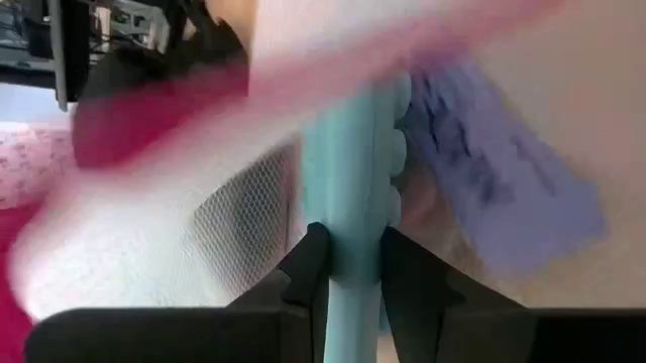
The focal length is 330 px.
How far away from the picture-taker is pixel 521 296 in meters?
0.117

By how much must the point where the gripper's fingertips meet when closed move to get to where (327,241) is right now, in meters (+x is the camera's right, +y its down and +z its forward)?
(-0.010, -0.003, -0.016)

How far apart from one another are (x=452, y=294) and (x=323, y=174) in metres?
0.053

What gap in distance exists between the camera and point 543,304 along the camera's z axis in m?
0.112

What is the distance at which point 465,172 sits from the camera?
133 mm

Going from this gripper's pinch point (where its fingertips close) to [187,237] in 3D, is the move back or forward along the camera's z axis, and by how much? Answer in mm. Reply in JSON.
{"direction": "forward", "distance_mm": 42}

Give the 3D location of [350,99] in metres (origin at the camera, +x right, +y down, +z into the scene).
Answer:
(0.007, -0.025, 0.095)

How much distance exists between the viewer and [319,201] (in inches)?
4.14

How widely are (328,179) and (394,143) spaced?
2.3 cm

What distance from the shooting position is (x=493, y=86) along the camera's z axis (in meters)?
0.126

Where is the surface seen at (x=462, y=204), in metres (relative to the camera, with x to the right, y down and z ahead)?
(0.057, 0.008, 0.135)

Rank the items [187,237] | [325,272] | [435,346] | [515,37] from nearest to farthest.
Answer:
[435,346]
[325,272]
[515,37]
[187,237]

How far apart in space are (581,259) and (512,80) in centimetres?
6.7

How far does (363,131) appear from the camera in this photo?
96mm

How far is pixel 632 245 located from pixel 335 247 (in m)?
0.090

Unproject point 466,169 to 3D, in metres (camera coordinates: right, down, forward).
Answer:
(0.058, -0.006, 0.133)

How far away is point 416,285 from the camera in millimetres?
73

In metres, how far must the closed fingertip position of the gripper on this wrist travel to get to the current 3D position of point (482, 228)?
0.056

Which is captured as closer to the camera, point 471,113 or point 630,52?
point 630,52

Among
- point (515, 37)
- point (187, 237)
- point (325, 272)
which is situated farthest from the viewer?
point (187, 237)

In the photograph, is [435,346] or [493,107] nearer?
[435,346]

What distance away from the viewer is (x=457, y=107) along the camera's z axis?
0.134 metres

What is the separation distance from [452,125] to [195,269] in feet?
0.435

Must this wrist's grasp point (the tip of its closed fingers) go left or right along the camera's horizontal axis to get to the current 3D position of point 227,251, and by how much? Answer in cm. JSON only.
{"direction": "left", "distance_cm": 5.5}

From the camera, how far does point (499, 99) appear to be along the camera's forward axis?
0.125 m

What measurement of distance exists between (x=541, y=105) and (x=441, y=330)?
0.309ft
